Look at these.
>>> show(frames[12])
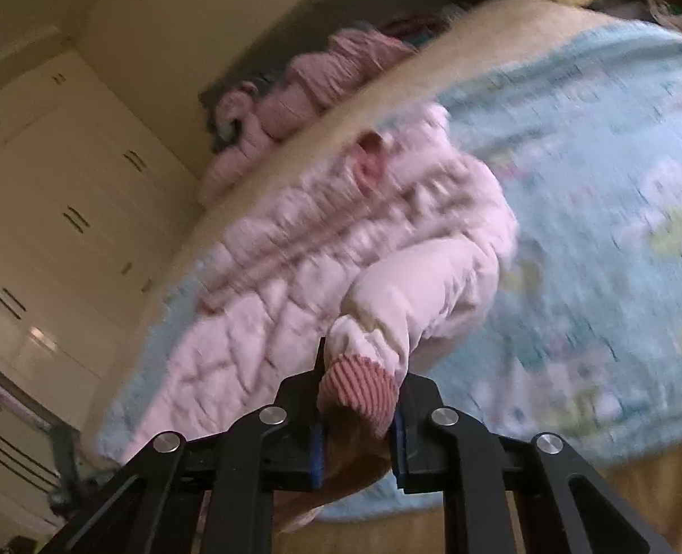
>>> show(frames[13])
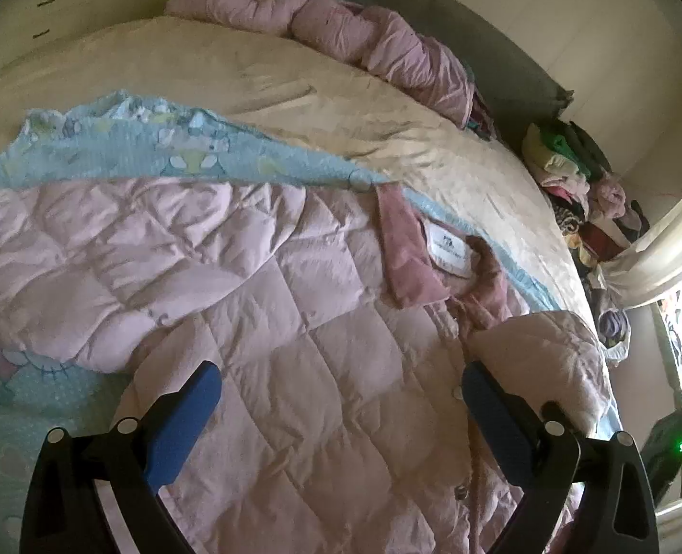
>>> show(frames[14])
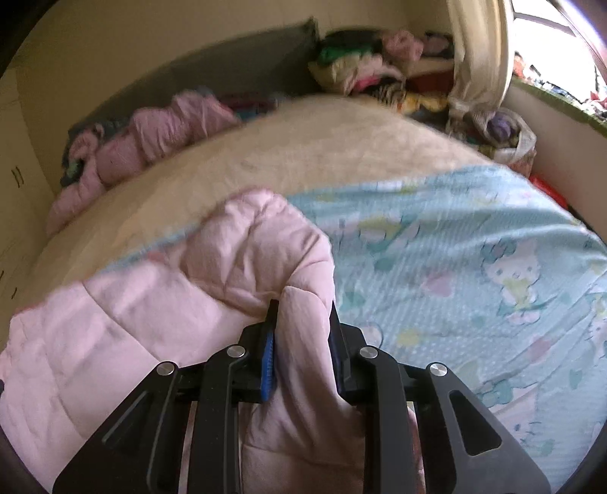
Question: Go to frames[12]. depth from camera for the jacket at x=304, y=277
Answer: 43.7 cm

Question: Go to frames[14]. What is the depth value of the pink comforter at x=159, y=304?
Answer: 13.0 cm

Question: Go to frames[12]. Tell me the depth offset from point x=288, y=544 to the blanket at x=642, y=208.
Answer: -4.4 cm

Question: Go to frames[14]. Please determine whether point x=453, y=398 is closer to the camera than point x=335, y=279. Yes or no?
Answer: yes

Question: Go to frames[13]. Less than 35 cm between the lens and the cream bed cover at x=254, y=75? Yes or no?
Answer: no

